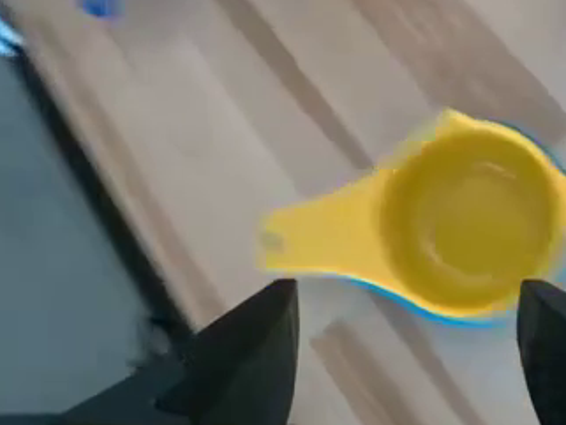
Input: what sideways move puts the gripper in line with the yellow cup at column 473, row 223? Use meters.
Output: 0.042 meters to the right
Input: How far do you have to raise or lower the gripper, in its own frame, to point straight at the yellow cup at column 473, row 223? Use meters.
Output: 0.042 meters down
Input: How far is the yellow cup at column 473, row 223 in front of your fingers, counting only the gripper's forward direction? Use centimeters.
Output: 14.6 centimeters
